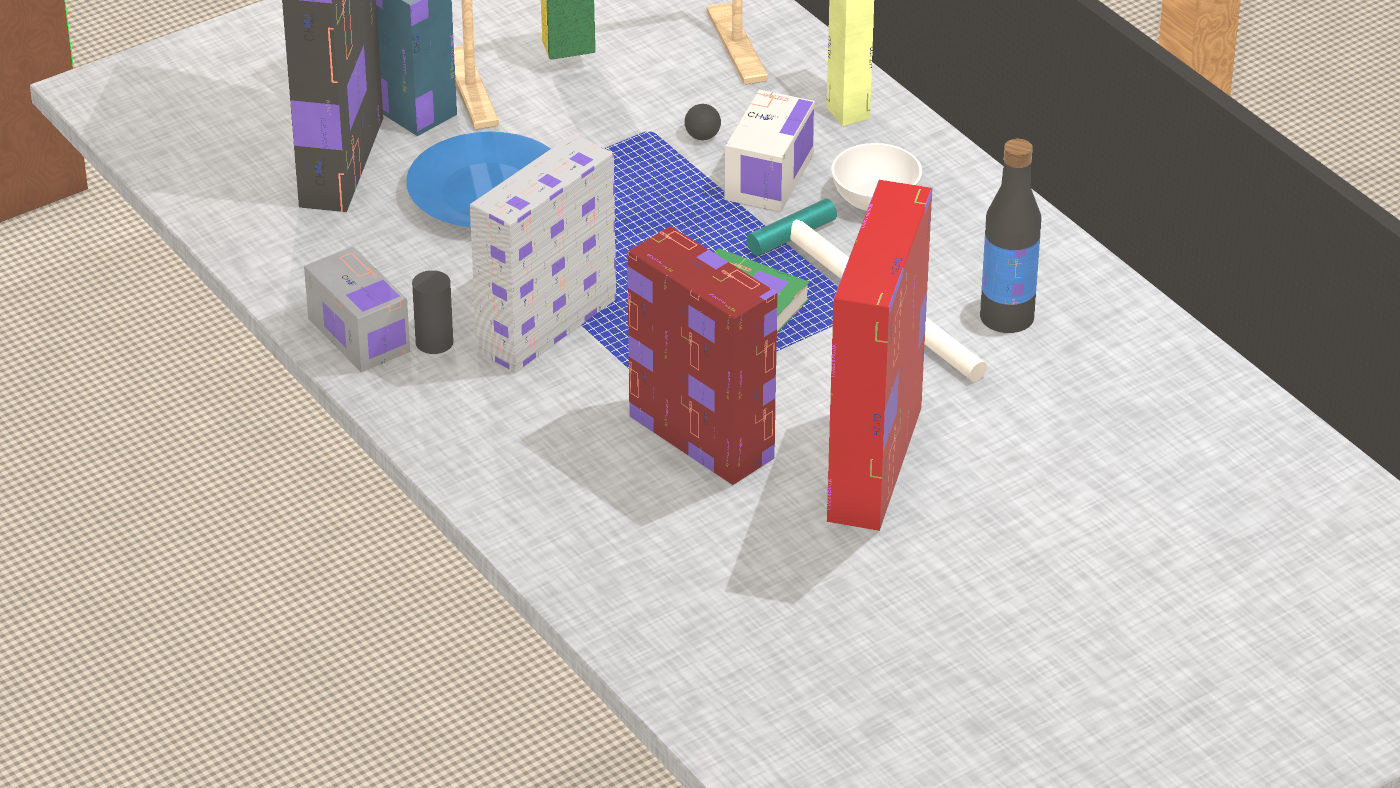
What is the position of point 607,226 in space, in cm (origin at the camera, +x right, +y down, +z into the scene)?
(-10.1, -18.3, 419.5)

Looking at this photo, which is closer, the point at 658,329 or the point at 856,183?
the point at 658,329

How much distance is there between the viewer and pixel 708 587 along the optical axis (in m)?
3.91

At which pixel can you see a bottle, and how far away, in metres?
(1011, 246), 4.152 metres

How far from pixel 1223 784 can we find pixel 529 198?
0.98 m

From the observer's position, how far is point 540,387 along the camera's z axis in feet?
13.63

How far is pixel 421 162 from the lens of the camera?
444.0 centimetres

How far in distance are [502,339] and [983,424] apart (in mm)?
527

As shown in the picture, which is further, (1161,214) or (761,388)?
(1161,214)

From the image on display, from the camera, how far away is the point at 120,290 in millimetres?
5631

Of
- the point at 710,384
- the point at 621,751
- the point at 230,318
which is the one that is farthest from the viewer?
the point at 230,318

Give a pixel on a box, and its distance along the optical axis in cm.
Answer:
(769, 150), 435.6 cm

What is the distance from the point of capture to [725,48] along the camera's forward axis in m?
4.65

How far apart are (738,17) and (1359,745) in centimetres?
132.6

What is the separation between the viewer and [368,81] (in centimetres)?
443.6

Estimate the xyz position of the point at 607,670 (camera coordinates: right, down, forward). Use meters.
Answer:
(-0.092, 0.274, 3.816)

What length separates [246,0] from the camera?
6215 millimetres

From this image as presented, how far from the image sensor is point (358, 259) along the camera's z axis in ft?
13.80

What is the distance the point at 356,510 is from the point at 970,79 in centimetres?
117.2
